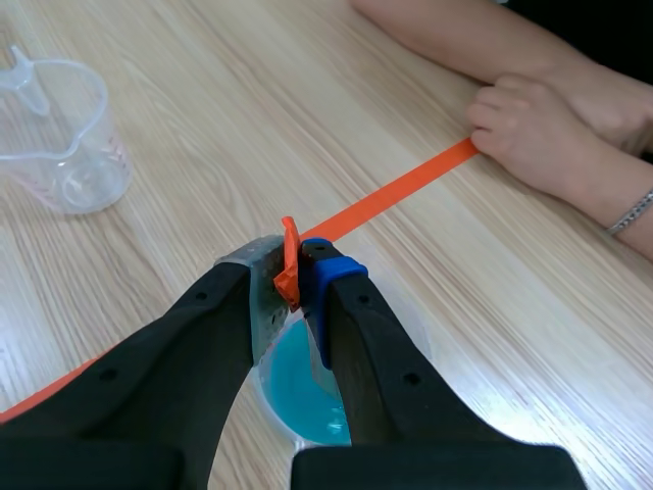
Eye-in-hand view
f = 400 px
[INFO] camera range to point column 61, row 47 (mm): 416
[INFO] point column 219, row 288 camera depth (mm): 92
[INFO] point column 622, row 158-point column 3, row 376 closer to camera: point column 3, row 376
[INFO] far object point column 228, row 325 vs point column 497, row 125: point column 497, row 125
[INFO] depth to point column 109, row 159 (mm): 292
